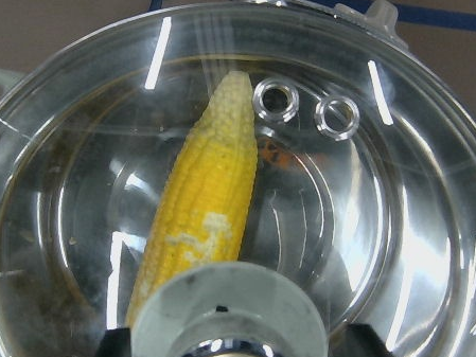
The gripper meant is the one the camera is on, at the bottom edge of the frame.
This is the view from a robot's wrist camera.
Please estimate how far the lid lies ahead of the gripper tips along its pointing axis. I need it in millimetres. 97
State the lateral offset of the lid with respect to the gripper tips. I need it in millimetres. 83 right
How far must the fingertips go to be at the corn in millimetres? 92
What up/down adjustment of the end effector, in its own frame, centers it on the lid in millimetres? 28 up
